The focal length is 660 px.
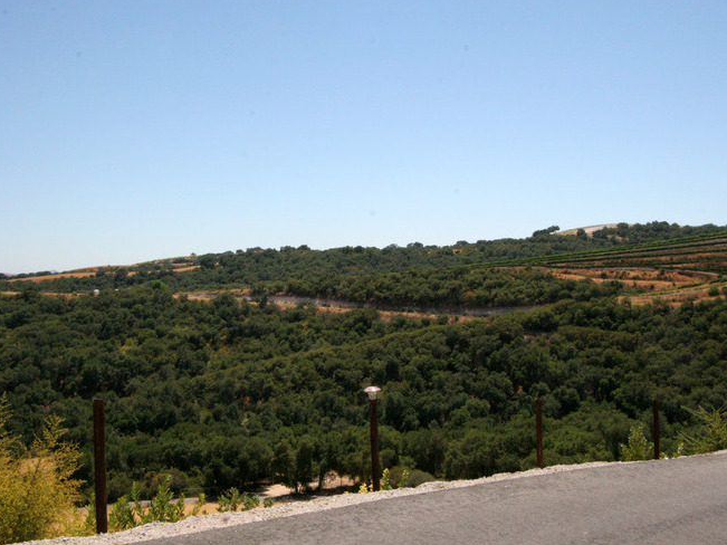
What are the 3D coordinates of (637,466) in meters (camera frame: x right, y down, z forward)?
(3.12, 2.21, 7.39)

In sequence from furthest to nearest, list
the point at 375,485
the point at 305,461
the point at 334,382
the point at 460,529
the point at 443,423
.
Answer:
the point at 334,382 > the point at 443,423 > the point at 305,461 > the point at 375,485 > the point at 460,529

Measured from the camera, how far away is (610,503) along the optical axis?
230 inches

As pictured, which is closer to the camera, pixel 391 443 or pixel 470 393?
pixel 391 443

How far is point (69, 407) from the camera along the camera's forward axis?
87.7 feet

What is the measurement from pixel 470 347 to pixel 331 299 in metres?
19.8

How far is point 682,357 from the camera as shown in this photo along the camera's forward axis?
25.0 metres

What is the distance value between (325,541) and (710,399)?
19.8m

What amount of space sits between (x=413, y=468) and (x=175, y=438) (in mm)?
9546

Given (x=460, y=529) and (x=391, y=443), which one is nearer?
(x=460, y=529)

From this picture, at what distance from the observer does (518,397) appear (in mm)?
25499

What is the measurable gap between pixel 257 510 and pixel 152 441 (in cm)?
2040

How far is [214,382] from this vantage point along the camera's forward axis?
29.6 m

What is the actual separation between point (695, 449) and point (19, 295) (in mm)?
40518

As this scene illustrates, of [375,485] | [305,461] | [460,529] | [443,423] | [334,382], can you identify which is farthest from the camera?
[334,382]

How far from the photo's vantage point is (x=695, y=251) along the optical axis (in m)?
47.5

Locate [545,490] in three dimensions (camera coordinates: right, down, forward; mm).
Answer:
(1740, 2087, 6229)

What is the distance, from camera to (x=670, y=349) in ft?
85.3

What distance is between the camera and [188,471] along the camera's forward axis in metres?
22.1

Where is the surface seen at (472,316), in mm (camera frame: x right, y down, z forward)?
(6525, 2636, 39160)

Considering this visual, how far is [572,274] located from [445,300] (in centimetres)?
980

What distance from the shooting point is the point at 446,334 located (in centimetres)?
3057

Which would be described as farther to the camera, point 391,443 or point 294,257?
point 294,257
